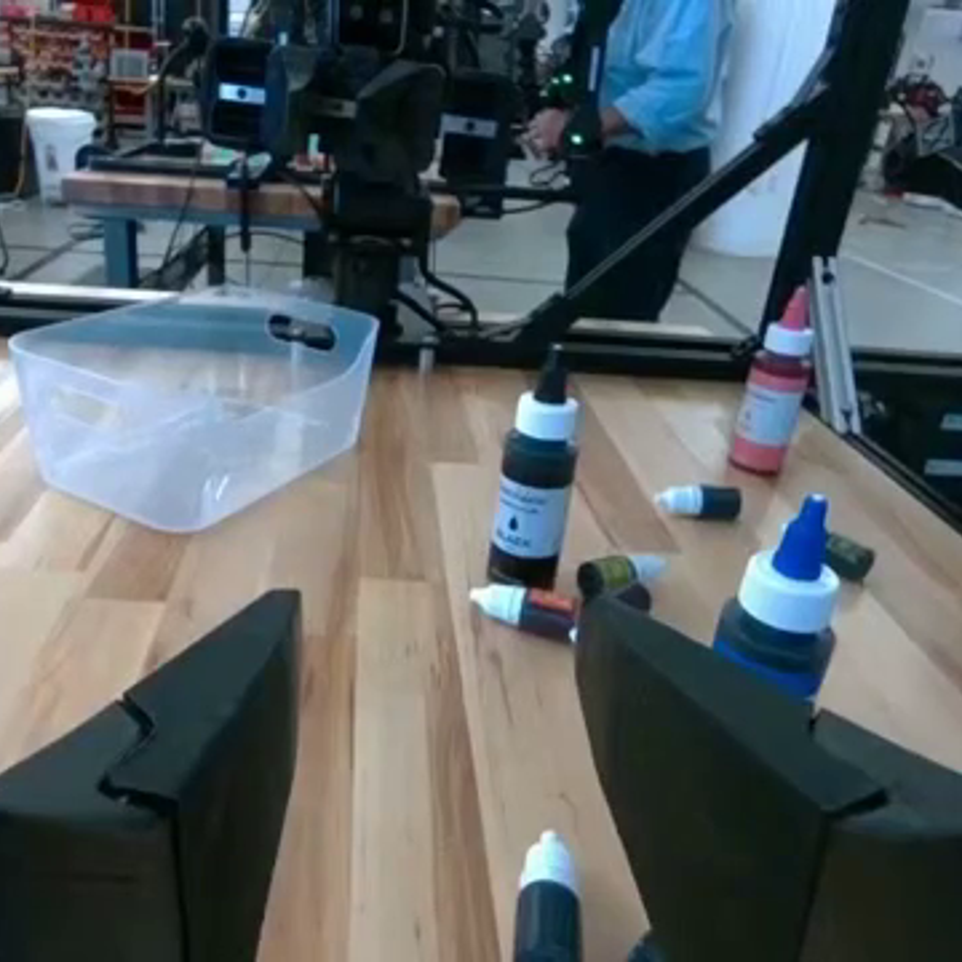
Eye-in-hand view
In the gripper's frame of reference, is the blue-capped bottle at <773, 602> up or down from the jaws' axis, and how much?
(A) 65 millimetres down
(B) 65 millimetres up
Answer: A
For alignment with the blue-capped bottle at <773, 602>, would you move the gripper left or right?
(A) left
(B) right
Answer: B
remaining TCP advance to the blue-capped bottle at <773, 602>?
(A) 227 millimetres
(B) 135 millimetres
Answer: B
